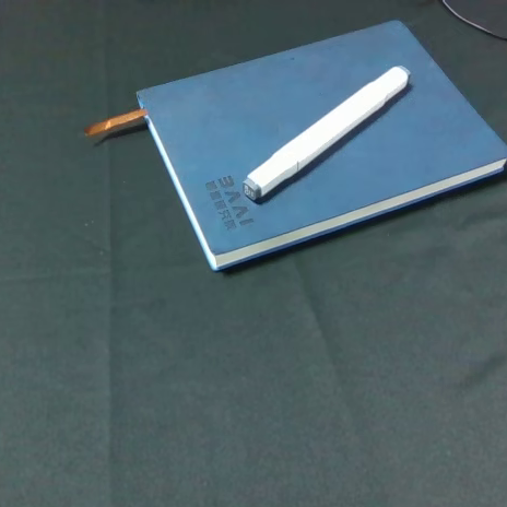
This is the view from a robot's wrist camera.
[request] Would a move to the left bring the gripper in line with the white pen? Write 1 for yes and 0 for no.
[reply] 0
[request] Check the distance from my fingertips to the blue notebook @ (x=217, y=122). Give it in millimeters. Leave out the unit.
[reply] 345
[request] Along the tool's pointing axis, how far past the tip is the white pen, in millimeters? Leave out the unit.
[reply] 298
